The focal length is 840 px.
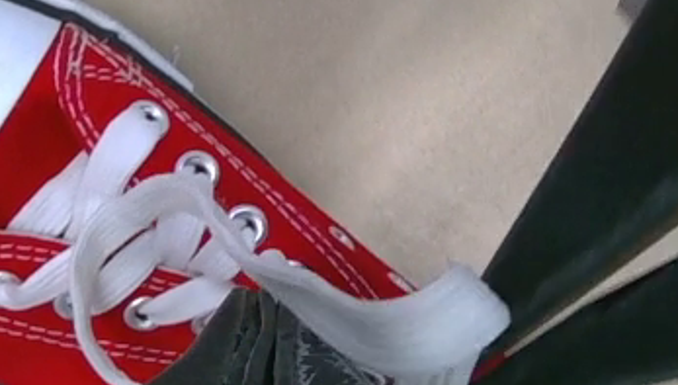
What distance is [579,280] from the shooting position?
11.6cm

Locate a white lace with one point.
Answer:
[360, 321]

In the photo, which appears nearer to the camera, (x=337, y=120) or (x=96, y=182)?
(x=96, y=182)

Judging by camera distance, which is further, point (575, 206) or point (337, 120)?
point (337, 120)

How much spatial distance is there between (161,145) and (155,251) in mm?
24

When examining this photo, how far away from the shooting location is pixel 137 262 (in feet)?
0.610

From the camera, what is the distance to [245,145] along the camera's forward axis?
0.193 meters

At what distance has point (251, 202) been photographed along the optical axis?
0.615 feet

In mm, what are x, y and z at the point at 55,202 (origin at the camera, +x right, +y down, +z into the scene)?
(-62, 2, 181)

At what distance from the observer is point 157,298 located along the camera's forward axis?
0.193 m

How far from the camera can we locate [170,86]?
0.192 m

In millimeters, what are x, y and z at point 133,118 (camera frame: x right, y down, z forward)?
(-44, -16, 179)

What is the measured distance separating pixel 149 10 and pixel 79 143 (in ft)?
0.202

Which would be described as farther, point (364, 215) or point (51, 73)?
point (364, 215)

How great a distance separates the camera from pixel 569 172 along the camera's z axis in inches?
4.45

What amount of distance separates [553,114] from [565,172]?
164 millimetres

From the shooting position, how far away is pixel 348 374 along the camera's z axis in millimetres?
101

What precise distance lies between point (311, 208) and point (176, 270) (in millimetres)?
34
